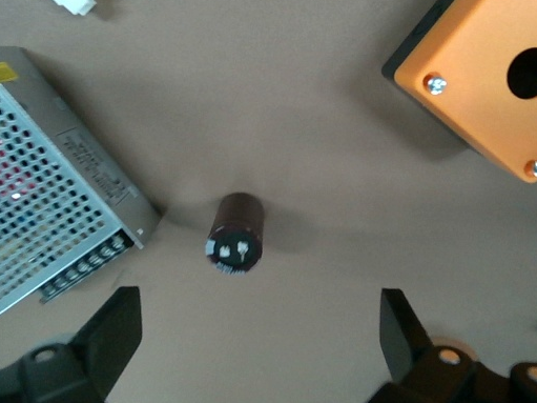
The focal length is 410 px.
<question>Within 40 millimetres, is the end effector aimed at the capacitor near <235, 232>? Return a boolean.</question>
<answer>true</answer>
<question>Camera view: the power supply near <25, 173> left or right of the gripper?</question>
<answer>left</answer>
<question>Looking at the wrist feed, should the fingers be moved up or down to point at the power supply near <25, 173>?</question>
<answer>up</answer>
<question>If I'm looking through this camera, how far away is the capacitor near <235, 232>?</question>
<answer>211 millimetres</answer>
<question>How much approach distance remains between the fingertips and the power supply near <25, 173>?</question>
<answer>48 millimetres</answer>
